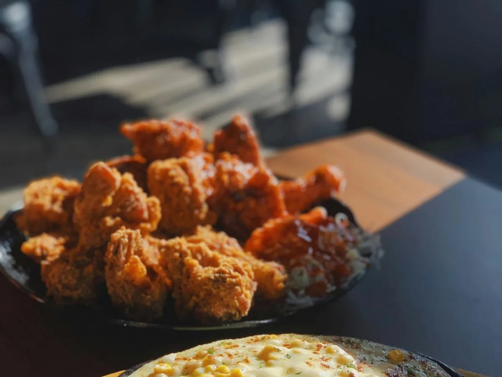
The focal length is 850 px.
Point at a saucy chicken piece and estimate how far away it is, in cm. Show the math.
Pixel: (306, 250)
Edge pixels: (254, 231), (349, 267)
Size in the image = √((349 - 254)² + (267 - 231)²) = 102 px
Real size ≈ 7.5 cm
Depth = focal length · real size / size in the image = 850 · 7.5 / 102 = 62.5 cm
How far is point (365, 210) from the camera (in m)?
0.749
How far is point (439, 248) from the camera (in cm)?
70.0
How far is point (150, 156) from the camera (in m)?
0.669
